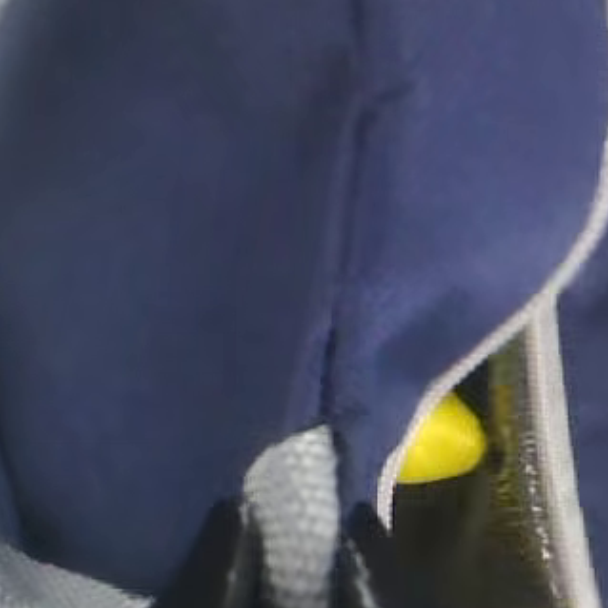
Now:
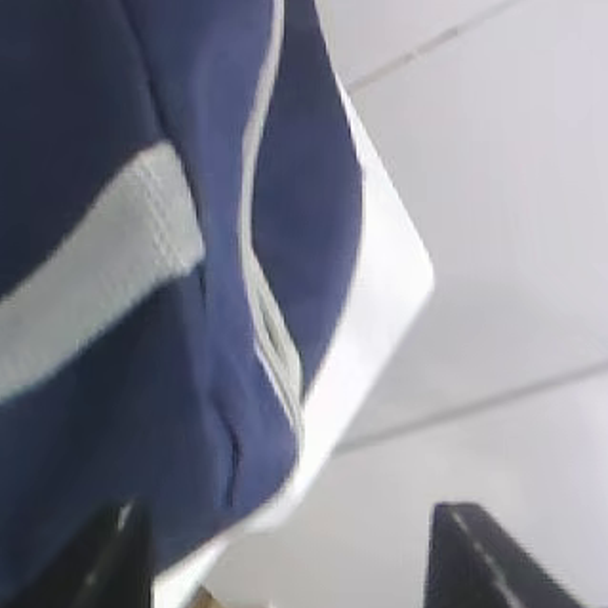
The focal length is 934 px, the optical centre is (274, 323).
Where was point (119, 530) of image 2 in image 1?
on the gripper
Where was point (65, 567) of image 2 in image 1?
on the gripper
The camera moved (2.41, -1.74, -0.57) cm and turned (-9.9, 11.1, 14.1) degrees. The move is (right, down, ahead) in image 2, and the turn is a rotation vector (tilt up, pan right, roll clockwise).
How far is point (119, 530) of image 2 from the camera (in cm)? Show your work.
In image 1: it moves with the camera, so can't triangulate
Estimated depth: about 10.5 cm
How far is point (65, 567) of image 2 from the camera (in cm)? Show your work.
In image 1: it moves with the camera, so can't triangulate
Estimated depth: about 9.8 cm
